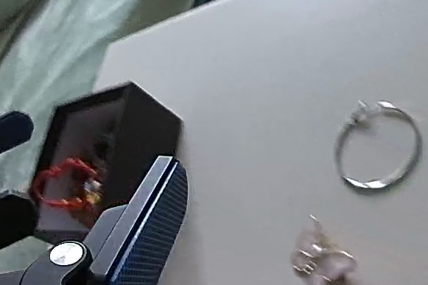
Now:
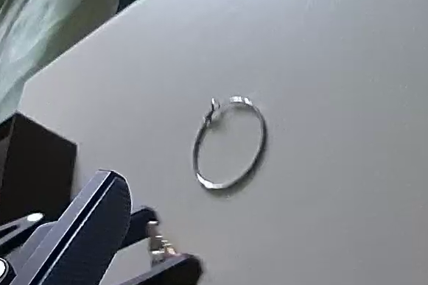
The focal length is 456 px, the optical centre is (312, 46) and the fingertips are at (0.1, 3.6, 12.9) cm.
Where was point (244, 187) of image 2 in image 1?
[397, 190]
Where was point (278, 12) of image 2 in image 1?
out of view
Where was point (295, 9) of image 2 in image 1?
out of view
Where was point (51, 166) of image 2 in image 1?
[155, 140]
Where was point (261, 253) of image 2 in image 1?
[415, 253]
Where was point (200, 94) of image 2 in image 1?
[341, 93]
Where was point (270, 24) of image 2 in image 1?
[422, 40]
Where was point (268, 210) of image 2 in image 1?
[423, 214]
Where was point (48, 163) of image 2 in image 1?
[153, 136]
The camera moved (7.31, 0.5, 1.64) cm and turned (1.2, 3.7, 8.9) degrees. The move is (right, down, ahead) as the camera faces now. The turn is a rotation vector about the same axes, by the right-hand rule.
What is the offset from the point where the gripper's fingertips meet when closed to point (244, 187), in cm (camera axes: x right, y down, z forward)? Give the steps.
Match in image 1: (397, 190)
Lens distortion: small
Corrected for the turn = (397, 190) rotated by (-1.2, -3.7, -8.9) degrees = (389, 186)
Shift in x = 389 - 244 = 145 px
Pixels from centre = 389 - 312 = 77 px
Depth = (focal length · move right - pixels from centre · move ahead) / shift = (456 · 7.31 - 77 · 1.64) / 145 = (3333.36 - 126.28) / 145 = 3207.08 / 145 = 22.1 cm
Right of the camera ≈ -3.4 cm
Down from the camera ≈ 7.1 cm
From the fingertips = (right, down, depth) - fingertips = (-3.4, 7.1, 22.1) - (0.1, 3.6, 12.9) = (-3.5, 3.5, 9.2) cm
Is that point where the fingertips would close? no
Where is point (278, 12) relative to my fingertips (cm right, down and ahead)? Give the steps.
Match in image 1: out of view, so can't triangulate
Depth by eye ≈ 26.5 cm
Right of the camera = (x - centre x) · depth / focal length = (278 - 312) · 26.5 / 456 = -2.0 cm
Down from the camera = (y - centre y) · depth / focal length = (12 - 46) · 26.5 / 456 = -2.0 cm
From the fingertips = (right, down, depth) - fingertips = (-2.0, -2.0, 26.5) - (0.1, 3.6, 12.9) = (-2.1, -5.6, 13.6) cm
Is that point where the fingertips would close? no
